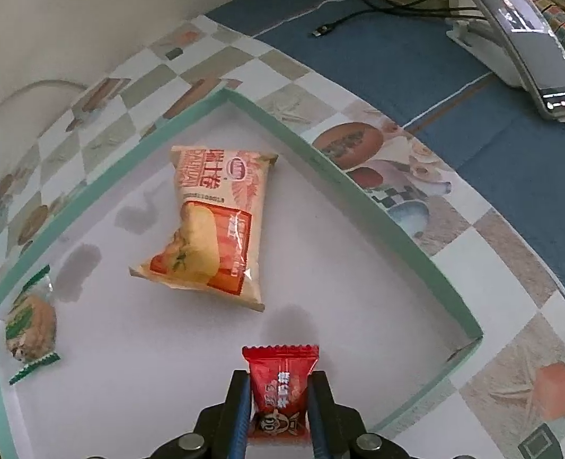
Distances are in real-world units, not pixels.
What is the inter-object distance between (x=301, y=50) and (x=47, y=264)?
0.961 feet

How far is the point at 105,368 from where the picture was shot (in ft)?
0.549

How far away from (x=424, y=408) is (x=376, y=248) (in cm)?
8.4

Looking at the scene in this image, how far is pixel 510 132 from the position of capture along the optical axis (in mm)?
191

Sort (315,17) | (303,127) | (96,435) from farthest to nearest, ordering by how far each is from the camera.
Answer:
(315,17), (303,127), (96,435)

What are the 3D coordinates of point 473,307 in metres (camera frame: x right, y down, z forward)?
(0.097, 0.035, 0.141)

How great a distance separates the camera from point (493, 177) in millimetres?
175

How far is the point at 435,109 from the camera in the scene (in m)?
0.212

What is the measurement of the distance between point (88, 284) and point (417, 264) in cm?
21.3

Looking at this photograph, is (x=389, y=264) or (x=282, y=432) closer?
(x=282, y=432)

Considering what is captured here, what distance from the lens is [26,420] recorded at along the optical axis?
6.33 inches

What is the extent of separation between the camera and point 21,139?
365 millimetres

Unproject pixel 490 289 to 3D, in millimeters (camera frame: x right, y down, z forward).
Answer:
(108, 26, 143)

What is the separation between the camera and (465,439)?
110mm

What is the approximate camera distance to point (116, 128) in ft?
0.981

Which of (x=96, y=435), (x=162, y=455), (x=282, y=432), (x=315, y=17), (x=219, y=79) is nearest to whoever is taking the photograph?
(x=162, y=455)

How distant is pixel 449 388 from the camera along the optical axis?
0.125 m

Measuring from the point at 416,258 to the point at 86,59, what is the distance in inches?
19.11

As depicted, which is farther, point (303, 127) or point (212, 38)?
point (212, 38)

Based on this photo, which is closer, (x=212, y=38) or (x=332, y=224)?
(x=332, y=224)

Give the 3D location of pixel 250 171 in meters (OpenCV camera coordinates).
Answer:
(-0.017, -0.032, 0.176)

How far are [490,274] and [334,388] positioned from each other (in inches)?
4.01

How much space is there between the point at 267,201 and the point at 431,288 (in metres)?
0.105
